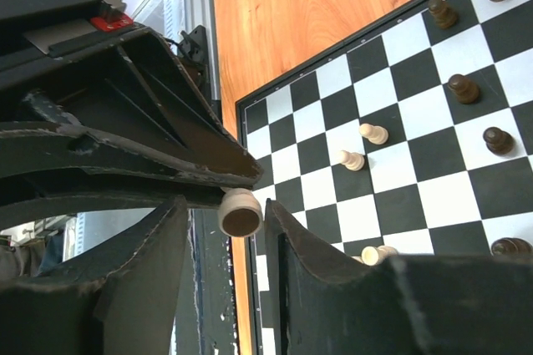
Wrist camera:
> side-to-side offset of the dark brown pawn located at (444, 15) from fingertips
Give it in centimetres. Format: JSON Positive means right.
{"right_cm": 16.5}
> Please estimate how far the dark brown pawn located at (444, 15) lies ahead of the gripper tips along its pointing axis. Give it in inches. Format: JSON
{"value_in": 7.2}
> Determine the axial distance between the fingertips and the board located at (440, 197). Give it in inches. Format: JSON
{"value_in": 2.6}
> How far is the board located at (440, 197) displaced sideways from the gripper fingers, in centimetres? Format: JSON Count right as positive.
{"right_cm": 15.5}
